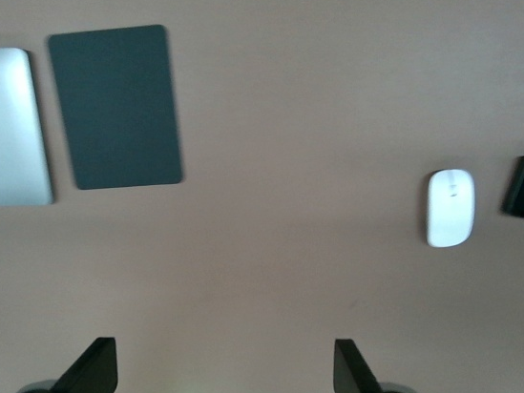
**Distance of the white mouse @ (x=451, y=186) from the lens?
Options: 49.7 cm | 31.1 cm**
49.7 cm

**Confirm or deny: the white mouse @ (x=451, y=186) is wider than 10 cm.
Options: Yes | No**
No

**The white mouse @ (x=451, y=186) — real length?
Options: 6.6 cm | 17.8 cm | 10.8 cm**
10.8 cm

